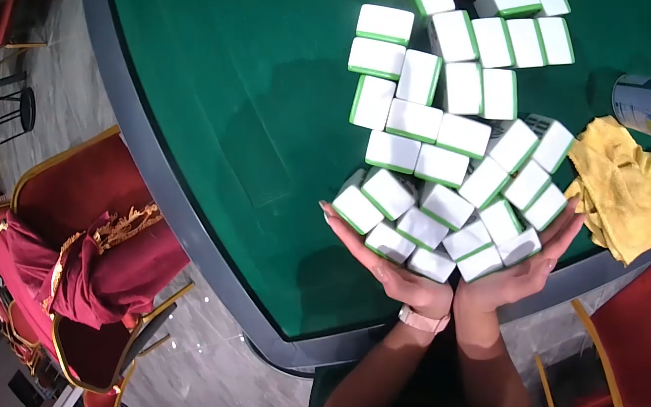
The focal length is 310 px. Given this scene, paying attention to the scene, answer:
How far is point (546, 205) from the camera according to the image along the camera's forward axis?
8.67 inches

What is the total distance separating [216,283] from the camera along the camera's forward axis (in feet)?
1.38

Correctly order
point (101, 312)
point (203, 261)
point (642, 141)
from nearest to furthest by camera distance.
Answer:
point (642, 141) → point (203, 261) → point (101, 312)

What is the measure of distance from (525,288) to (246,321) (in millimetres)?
388

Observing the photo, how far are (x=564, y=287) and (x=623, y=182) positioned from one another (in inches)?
6.74

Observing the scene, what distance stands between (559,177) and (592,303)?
5.156ft

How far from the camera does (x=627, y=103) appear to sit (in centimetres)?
17.8

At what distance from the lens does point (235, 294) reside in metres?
0.42

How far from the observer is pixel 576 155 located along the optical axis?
0.24 meters

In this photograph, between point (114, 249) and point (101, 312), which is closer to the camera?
point (101, 312)

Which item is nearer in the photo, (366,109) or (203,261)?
(366,109)

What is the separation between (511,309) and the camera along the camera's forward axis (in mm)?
345

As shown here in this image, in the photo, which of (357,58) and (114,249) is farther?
(114,249)

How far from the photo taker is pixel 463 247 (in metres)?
0.26

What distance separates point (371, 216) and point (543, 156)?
0.534 feet

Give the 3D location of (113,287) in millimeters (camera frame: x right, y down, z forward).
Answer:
(-476, 168, 535)

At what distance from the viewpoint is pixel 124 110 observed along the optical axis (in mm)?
348

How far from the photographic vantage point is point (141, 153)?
1.220 feet

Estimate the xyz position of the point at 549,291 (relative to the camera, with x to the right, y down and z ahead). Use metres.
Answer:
(0.293, 0.112, 0.309)

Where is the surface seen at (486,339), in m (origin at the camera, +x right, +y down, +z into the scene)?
(0.163, 0.139, 0.258)

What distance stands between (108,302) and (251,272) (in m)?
0.42

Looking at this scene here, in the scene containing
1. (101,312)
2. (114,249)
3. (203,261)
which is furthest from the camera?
(114,249)

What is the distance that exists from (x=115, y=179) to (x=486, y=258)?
2.496 feet
